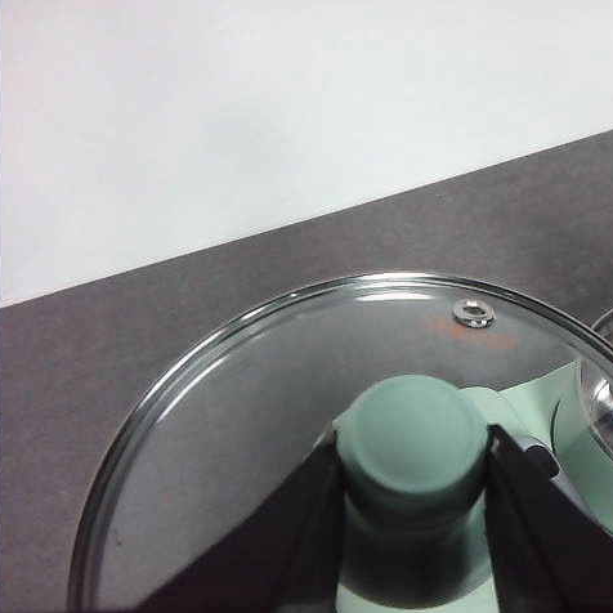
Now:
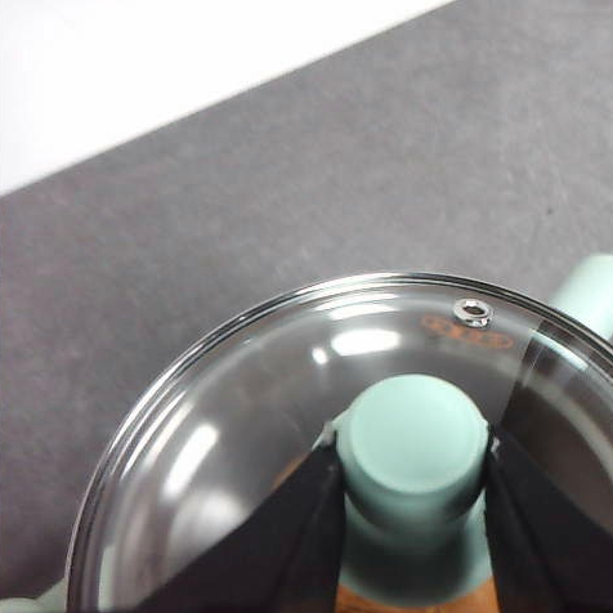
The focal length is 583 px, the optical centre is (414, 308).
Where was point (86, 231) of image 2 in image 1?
[463, 222]
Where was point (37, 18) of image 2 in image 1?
[474, 92]
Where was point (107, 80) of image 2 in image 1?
[491, 131]
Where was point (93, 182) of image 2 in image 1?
[466, 192]
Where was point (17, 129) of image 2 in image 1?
[436, 153]
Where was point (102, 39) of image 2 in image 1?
[499, 107]
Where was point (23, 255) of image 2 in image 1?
[428, 229]
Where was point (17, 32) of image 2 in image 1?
[461, 99]
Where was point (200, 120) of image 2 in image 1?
[532, 162]
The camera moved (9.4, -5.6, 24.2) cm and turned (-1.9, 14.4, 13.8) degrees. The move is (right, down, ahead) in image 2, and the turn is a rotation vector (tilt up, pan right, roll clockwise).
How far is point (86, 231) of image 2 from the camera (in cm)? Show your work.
Match in image 1: (463, 222)
Lens distortion: small
Corrected for the turn = (463, 222) rotated by (1.9, -14.4, -13.8) degrees = (292, 209)
Shift in x = 292 - 86 = 206 px
Pixels from centre = 292 - 414 = -122 px
Depth = (focal length × move right - pixels from centre × move ahead) / shift = (583 × 9.4 - (-122) × 24.2) / 206 = (5480.2 - (-2952.4)) / 206 = 8432.6 / 206 = 40.9 cm
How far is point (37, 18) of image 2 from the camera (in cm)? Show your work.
Match in image 1: (474, 92)
Lens distortion: small
Corrected for the turn = (474, 92) rotated by (1.9, -14.4, -13.8) degrees = (270, 75)
Shift in x = 270 - 37 = 233 px
Pixels from centre = 270 - 414 = -144 px
Depth = (focal length × move right - pixels from centre × move ahead) / shift = (583 × 9.4 - (-144) × 24.2) / 233 = (5480.2 - (-3484.8)) / 233 = 8965 / 233 = 38.5 cm
